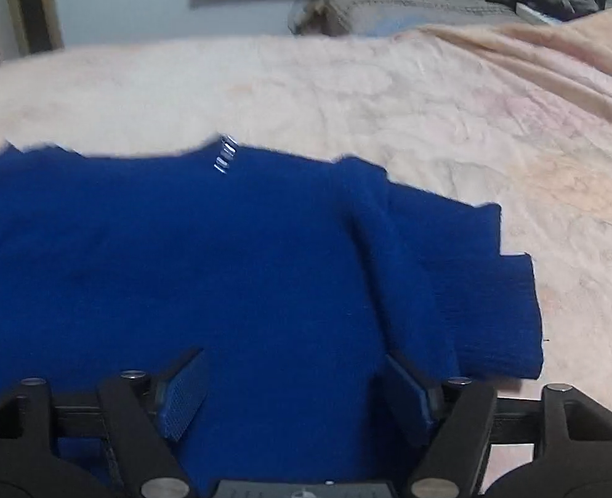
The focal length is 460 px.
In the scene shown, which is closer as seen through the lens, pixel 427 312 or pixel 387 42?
pixel 427 312

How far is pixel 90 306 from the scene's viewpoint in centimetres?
19.4

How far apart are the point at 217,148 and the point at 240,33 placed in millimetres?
1172

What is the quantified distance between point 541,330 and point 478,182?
0.14 metres

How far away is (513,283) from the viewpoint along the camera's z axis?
19.8cm

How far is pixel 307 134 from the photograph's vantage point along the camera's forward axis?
1.139 ft

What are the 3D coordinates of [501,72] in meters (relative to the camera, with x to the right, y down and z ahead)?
(0.217, -0.195, 0.449)

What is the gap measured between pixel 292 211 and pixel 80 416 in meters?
0.18

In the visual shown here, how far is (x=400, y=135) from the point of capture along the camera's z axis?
34.1 cm

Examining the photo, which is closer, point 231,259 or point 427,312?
point 427,312

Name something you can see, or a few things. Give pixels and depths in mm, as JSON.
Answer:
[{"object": "blue sweater", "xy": [122, 280], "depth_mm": 207}]

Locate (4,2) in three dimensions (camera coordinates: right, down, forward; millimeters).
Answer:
(-1019, -833, 1137)

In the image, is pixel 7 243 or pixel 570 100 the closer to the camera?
pixel 7 243

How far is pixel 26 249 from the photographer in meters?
0.23

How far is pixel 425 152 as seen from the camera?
0.32 meters

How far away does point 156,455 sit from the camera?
65 mm

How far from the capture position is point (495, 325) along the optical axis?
18.1 cm

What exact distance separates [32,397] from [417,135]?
1.059 ft
